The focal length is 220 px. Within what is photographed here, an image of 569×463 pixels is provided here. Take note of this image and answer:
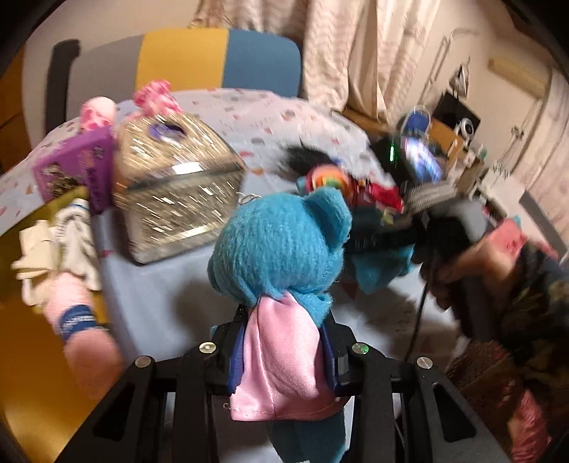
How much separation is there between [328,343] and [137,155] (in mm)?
193

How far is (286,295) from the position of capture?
9.9 cm

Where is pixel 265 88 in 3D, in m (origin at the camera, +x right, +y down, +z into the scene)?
(-0.078, -0.716, 0.786)

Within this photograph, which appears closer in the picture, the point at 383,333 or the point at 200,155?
the point at 200,155

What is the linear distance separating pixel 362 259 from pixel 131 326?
220 mm

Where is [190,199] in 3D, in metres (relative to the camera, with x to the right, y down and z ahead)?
(-0.078, -0.041, 0.172)

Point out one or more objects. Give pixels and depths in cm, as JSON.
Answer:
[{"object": "small blue plush", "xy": [281, 249], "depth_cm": 9.5}]

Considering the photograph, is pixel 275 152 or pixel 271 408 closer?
pixel 271 408

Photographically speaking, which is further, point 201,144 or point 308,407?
point 201,144

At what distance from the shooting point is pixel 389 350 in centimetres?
18.8

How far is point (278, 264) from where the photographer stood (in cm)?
9.6

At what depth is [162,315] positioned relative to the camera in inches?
6.44

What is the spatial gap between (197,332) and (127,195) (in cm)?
12.4

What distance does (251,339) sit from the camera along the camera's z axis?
91 millimetres

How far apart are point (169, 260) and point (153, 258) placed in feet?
0.059

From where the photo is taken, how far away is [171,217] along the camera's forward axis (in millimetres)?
170

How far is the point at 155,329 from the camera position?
0.153 meters

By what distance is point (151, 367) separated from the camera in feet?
0.206
